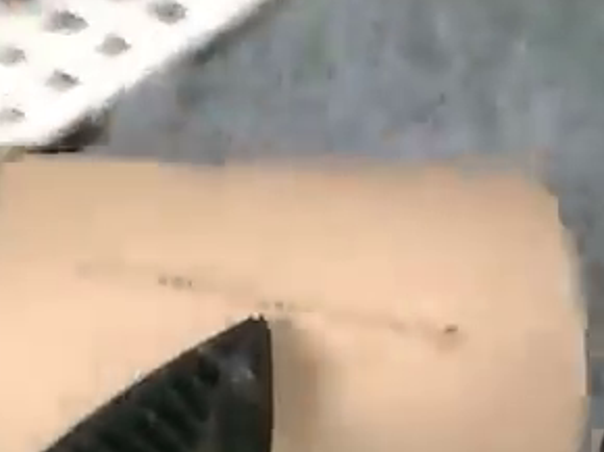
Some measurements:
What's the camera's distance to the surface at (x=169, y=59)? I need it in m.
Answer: roughly 0.169 metres
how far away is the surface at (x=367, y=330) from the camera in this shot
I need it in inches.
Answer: roughly 5.6 inches
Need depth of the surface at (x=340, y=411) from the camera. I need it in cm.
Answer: roughly 14.3 centimetres
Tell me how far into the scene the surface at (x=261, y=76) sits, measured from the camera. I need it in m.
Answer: roughly 0.172 metres
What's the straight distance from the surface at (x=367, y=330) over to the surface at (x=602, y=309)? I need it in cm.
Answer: roughly 6.4 centimetres
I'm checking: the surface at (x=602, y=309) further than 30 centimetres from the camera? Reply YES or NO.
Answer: NO
